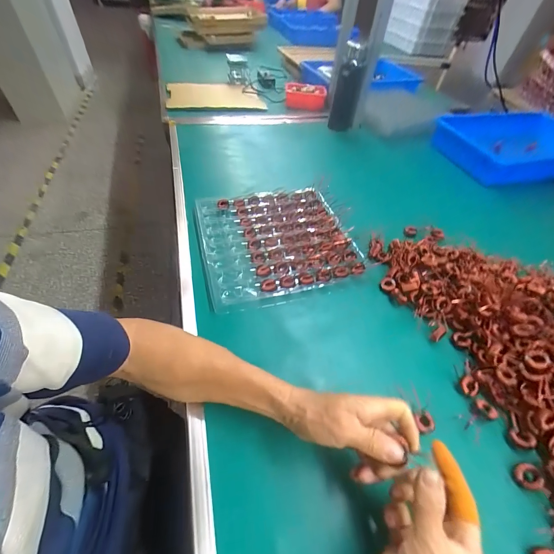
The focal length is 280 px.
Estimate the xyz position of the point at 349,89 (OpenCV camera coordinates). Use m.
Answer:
(0.236, -0.604, 0.889)

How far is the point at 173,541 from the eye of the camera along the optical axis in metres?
0.341

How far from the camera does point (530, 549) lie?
11.17 inches

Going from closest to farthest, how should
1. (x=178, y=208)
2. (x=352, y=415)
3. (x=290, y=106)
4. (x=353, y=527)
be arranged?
(x=352, y=415) → (x=353, y=527) → (x=178, y=208) → (x=290, y=106)

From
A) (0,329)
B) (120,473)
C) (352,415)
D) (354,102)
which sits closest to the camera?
(0,329)

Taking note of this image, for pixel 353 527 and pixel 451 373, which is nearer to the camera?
pixel 353 527

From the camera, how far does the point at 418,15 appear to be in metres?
1.791

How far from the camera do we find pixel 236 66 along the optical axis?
3.305ft

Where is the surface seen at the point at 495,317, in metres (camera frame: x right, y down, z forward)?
(0.324, 0.061, 0.409)

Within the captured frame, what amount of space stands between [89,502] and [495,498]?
0.475 m

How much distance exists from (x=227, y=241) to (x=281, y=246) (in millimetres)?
104

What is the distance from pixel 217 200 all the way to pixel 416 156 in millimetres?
671

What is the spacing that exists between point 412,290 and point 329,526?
0.343m

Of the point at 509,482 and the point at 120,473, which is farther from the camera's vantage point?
the point at 120,473

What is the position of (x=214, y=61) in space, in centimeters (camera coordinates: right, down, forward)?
(-23.5, -81.5, 104.0)

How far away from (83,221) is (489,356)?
181.5 cm

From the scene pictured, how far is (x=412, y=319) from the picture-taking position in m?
0.461

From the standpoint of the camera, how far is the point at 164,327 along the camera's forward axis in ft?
1.101

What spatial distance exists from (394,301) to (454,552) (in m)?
0.318

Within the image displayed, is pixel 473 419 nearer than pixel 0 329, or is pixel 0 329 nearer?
pixel 0 329

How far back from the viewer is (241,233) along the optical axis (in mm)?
534

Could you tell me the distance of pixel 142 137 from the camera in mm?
1877

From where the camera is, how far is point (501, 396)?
36.7 cm
